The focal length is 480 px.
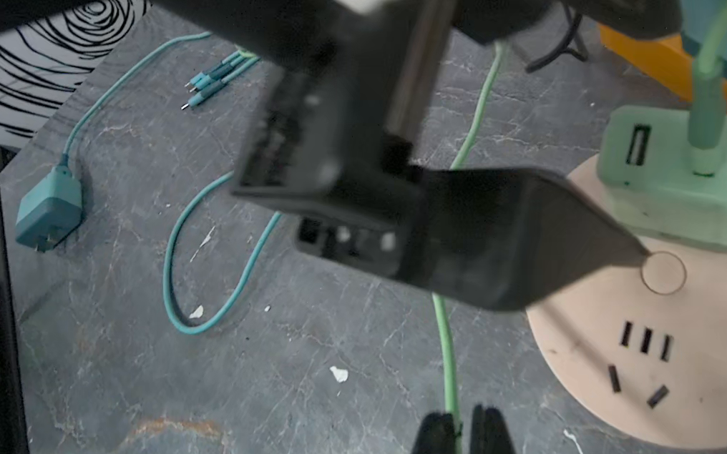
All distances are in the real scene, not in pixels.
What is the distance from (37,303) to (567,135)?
1.367ft

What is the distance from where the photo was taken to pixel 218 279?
328 millimetres

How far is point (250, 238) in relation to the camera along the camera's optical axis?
326 mm

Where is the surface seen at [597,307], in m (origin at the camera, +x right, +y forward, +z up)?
(0.083, 0.161, -0.027)

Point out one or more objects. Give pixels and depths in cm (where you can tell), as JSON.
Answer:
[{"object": "round pink socket", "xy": [716, 372], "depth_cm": 13.5}, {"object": "green plug", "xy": [672, 186], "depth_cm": 11.7}, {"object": "green cable", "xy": [446, 351]}]

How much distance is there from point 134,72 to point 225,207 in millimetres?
240

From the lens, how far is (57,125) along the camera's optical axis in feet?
1.823

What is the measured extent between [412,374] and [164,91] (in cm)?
35.0

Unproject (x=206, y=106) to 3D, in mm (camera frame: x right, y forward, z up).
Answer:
(-122, 414, 94)

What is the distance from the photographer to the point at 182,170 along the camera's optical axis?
397 mm

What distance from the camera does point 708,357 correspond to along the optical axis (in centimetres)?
13.7

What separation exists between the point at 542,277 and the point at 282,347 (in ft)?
0.731

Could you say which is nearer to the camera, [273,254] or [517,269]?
[517,269]

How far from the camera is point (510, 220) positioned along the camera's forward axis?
0.071 m

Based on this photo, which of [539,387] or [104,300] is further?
[104,300]

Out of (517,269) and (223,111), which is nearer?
(517,269)

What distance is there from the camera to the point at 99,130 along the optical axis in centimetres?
49.9

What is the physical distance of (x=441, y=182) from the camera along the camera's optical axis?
0.286 ft
